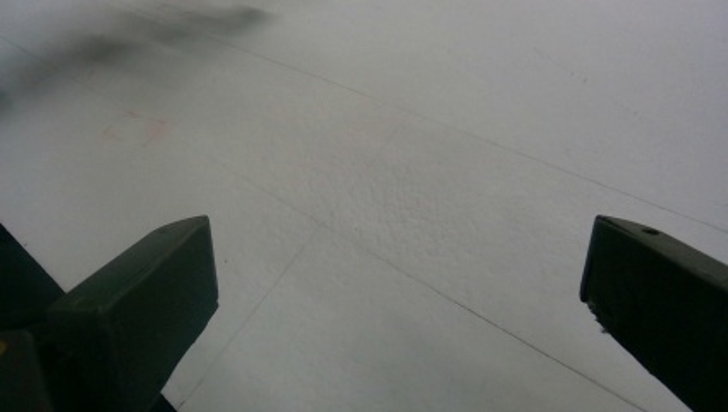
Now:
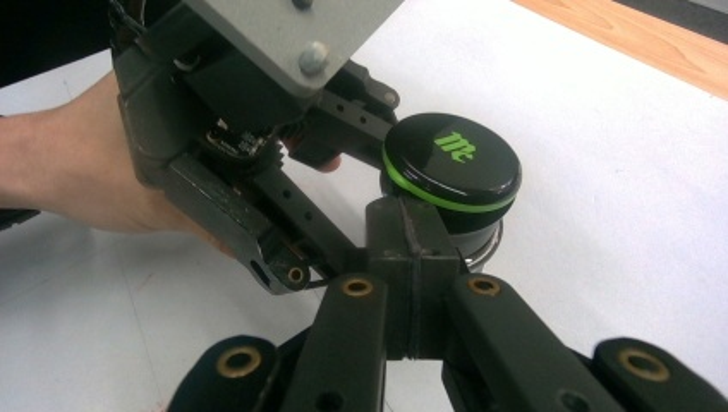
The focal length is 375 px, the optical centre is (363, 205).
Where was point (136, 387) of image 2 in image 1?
[108, 112]
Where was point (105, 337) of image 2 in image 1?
[75, 104]
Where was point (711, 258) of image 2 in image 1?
out of view
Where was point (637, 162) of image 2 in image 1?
out of view
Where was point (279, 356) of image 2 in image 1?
on the gripper
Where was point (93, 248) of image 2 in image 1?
[41, 75]
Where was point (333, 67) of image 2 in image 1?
moved
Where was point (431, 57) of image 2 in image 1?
out of view
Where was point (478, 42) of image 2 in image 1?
out of view
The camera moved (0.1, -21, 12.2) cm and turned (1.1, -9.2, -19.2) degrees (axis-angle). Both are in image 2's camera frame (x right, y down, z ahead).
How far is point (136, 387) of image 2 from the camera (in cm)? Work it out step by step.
Match in image 1: (108, 112)
Lens distortion: small
With the camera's turn undone = (108, 112) rotated by (-1.1, 9.2, 19.2) degrees = (226, 64)
Shift in y = 64 - 387 = -323 px
Pixels from centre = 64 - 205 = -141 px
Depth = (focal length · move down - pixels from centre · move ahead) / shift = (375 · (-21) - (-141) · 12.2) / (-323) = (-7875 - (-1720.2)) / (-323) = -6154.8 / (-323) = 19.1 cm
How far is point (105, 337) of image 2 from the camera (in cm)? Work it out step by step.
Match in image 1: (75, 104)
Lens distortion: small
With the camera's turn undone = (75, 104) rotated by (-1.1, 9.2, 19.2) degrees = (203, 50)
Shift in y = 50 - 337 = -287 px
Pixels from centre = 50 - 205 = -155 px
Depth = (focal length · move down - pixels from centre · move ahead) / shift = (375 · (-21) - (-155) · 12.2) / (-287) = (-7875 - (-1891)) / (-287) = -5984 / (-287) = 20.9 cm
